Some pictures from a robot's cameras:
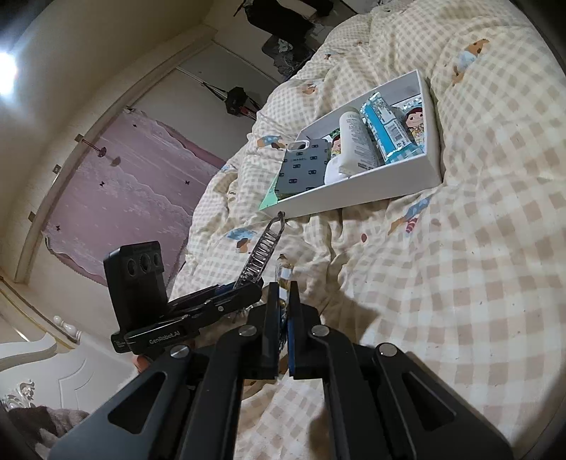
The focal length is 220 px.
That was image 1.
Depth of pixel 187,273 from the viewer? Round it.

Looks like 44 cm.

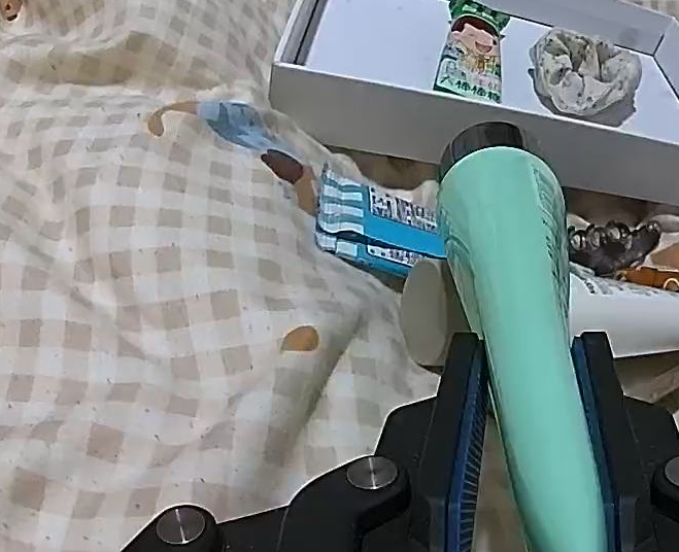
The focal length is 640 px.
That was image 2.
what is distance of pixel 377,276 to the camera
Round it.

Close to 22 cm.

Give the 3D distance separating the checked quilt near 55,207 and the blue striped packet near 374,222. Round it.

Roughly 11 cm in a straight line.

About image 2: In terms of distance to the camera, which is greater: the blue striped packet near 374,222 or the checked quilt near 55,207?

Looks like the blue striped packet.

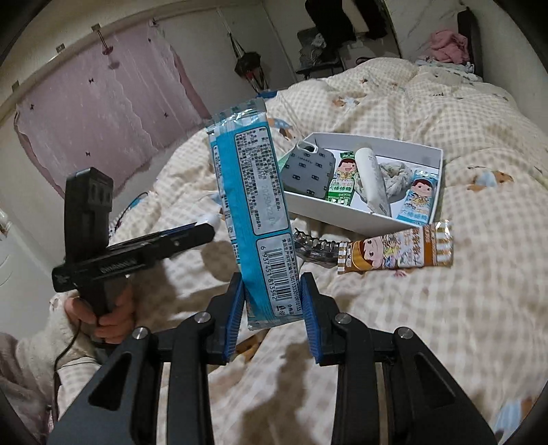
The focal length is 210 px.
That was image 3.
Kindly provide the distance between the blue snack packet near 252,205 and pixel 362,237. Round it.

Looks like 19 cm.

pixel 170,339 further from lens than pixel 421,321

no

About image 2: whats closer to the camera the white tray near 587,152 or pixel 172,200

Pixel 172,200 is closest.

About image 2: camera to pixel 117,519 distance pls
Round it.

Roughly 12 cm from the viewpoint.

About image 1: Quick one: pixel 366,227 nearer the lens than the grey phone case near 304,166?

yes

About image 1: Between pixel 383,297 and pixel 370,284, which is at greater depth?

Probably pixel 370,284.

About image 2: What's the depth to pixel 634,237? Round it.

Depth: 30 cm.

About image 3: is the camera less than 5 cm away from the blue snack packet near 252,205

no

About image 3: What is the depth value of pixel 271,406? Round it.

Approximately 11 cm.

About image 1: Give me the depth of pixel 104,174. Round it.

Looks like 124 cm.

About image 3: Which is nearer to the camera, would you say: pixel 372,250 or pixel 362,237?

Going with pixel 372,250.

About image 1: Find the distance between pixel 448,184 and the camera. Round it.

It's about 11 cm away.

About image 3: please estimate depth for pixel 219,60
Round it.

Around 156 cm.

